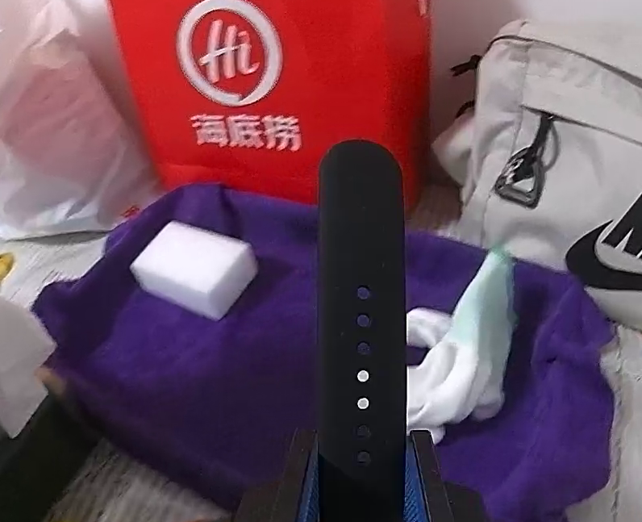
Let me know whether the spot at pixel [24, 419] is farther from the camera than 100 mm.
yes
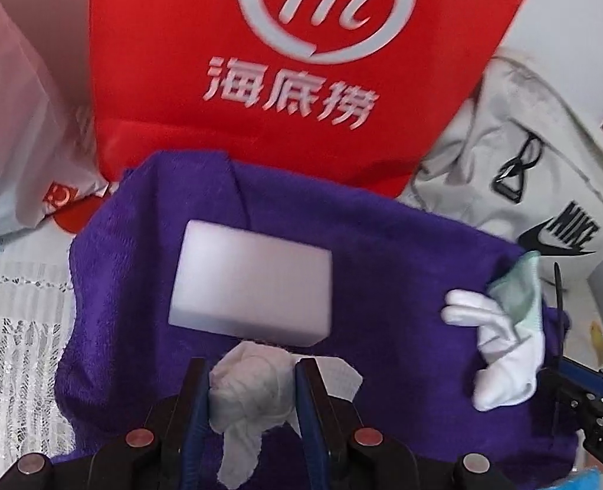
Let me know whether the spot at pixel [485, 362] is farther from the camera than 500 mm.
no
